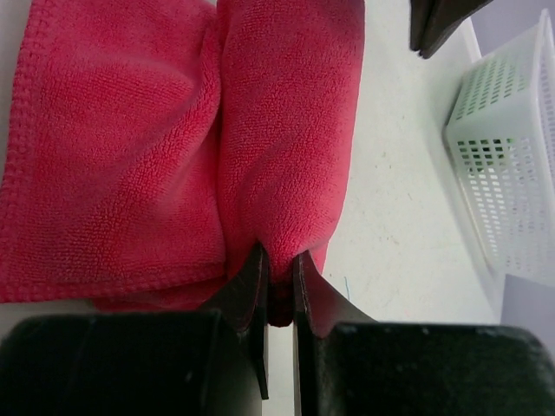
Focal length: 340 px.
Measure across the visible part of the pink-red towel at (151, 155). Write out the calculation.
Actual size ~ 12.8 cm
Opposite edges: (5, 155), (350, 155)
Size in pixels = 350 - 5 = 345 px
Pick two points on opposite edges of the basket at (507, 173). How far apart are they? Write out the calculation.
Actual size ~ 38.5 cm
Opposite edges: (499, 48), (499, 282)
Size in pixels = 282 - 48 = 234 px
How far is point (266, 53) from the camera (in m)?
0.147
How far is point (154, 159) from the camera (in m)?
0.137
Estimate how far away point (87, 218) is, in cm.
12.3
